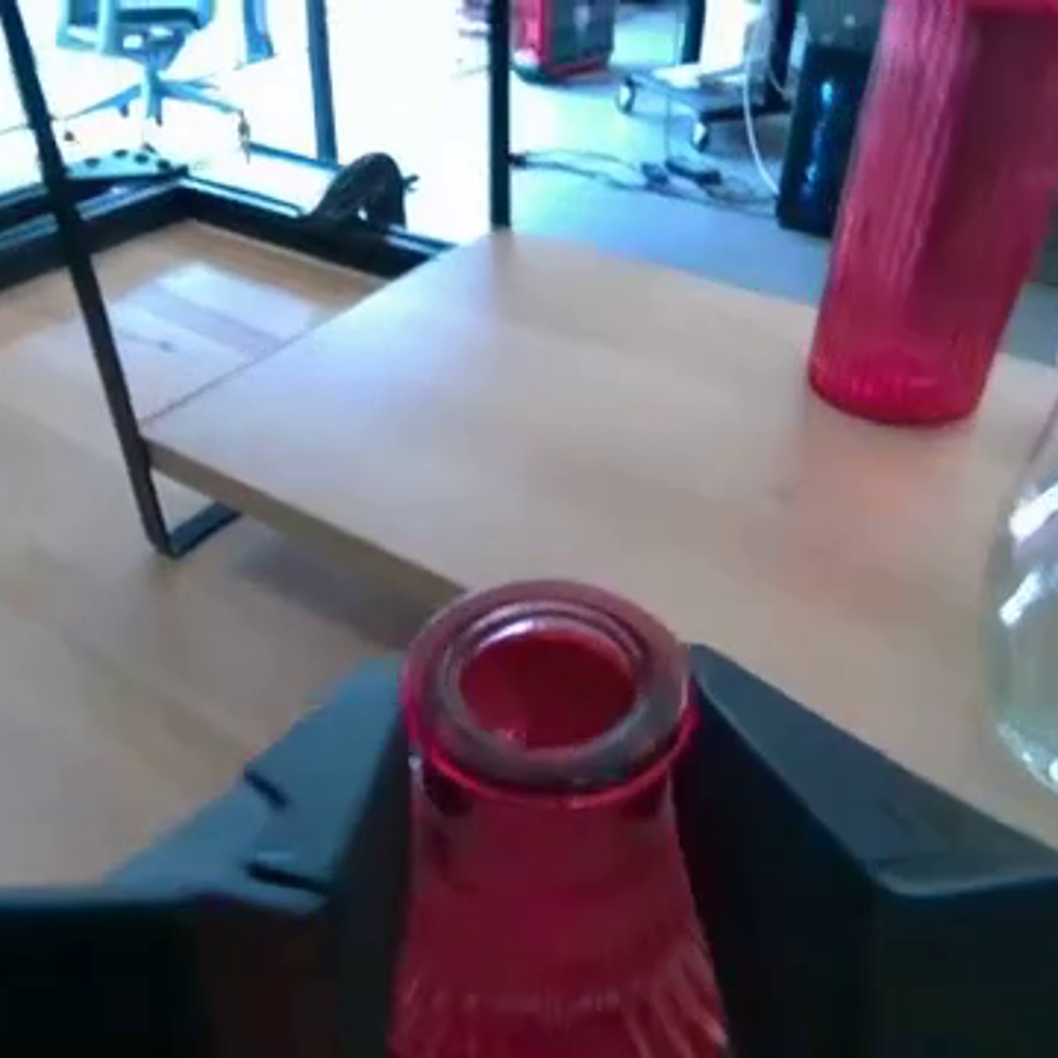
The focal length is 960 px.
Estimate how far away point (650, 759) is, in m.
0.088
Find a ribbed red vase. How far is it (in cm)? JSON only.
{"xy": [553, 965], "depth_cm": 9.9}
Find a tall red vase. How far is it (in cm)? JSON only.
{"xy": [991, 63], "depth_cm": 22.6}
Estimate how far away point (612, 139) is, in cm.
341.3
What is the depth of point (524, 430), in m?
0.285
